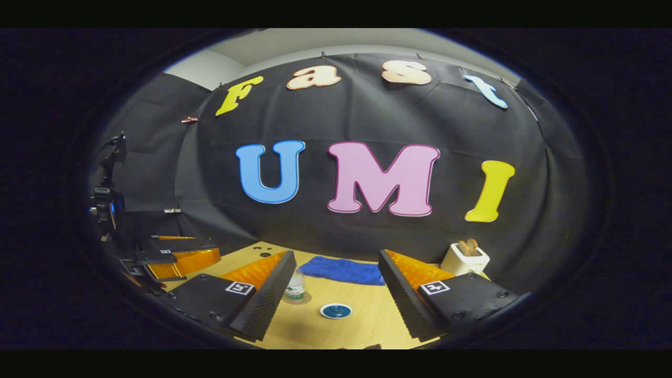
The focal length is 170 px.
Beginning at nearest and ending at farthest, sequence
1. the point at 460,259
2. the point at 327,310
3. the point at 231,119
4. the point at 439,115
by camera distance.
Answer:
1. the point at 327,310
2. the point at 460,259
3. the point at 439,115
4. the point at 231,119

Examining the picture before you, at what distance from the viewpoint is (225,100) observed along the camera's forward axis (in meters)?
0.769

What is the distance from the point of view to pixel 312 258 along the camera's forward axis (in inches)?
27.79

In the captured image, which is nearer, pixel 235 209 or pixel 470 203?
pixel 470 203

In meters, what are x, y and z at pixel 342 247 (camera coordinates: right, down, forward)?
(0.019, 0.255, 0.667)

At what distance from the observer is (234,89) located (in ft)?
2.477

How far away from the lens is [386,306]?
0.417 meters

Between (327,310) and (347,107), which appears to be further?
(347,107)

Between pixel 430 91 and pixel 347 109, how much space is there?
1.292ft

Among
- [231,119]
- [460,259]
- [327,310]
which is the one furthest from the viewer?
[231,119]

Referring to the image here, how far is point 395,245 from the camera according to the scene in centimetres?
61.0

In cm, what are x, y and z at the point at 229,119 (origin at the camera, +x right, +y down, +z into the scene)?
(-62.8, -48.5, 73.6)

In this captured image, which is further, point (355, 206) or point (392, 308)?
point (355, 206)

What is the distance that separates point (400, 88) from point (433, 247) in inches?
30.48

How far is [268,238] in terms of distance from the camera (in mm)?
746

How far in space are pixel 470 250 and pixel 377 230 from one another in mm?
403

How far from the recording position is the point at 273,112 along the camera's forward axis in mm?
671

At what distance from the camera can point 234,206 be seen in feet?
2.464

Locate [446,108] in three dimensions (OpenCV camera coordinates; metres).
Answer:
(0.453, -0.399, 0.502)

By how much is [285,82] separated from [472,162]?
954 mm

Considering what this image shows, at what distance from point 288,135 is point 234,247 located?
2.471ft

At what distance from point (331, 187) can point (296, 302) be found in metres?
0.488

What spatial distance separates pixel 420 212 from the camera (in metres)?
0.554
